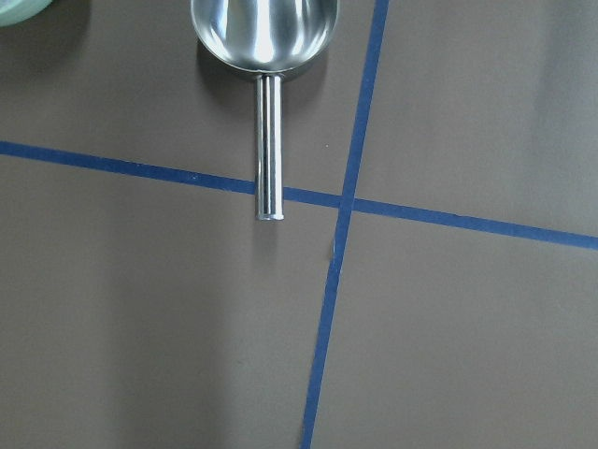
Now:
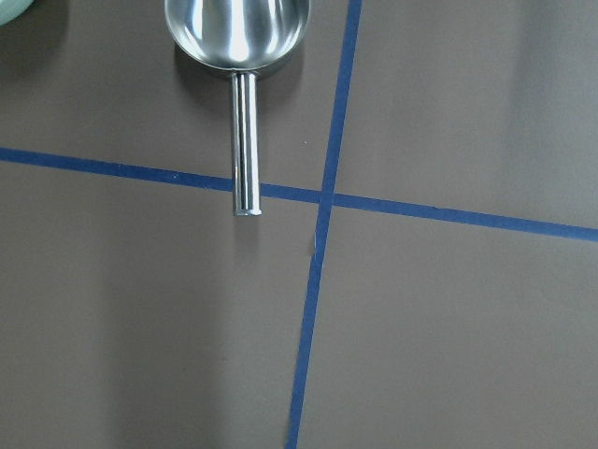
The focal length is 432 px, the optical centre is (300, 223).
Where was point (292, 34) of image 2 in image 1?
[319, 36]
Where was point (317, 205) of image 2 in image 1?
[337, 210]
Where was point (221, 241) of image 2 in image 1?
[239, 244]
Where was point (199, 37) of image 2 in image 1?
[224, 37]
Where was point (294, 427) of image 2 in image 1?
[308, 433]
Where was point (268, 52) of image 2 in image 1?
[293, 54]
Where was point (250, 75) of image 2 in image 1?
[276, 77]
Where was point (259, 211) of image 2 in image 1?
[281, 216]
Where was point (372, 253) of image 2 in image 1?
[391, 260]
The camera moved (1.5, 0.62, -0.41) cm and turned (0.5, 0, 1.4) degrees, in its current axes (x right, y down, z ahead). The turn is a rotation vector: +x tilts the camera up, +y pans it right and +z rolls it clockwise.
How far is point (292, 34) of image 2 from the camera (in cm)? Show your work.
In image 1: (319, 36)
Lens distortion: small
With the camera's turn undone = (319, 36) rotated by (-0.5, 0, -1.4) degrees = (314, 40)
Parallax in x = 314 − 292 = 22 px
Pixels from centre = 314 − 300 = 14 px
Depth = (focal length × move right − pixels from centre × move ahead) ÷ parallax = (432 × 1.5 − 14 × (-0.41)) ÷ 22 = (648 − (-5.74)) ÷ 22 = 653.74 ÷ 22 = 29.7 cm
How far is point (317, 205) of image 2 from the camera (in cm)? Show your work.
In image 1: (337, 210)
Lens distortion: small
With the camera's turn undone = (337, 210) rotated by (-0.5, 0, -1.4) degrees = (337, 213)
Parallax in x = 337 − 317 = 20 px
Pixels from centre = 337 − 300 = 37 px
Depth = (focal length × move right − pixels from centre × move ahead) ÷ parallax = (432 × 1.5 − 37 × (-0.41)) ÷ 20 = (648 − (-15.17)) ÷ 20 = 663.17 ÷ 20 = 33.2 cm
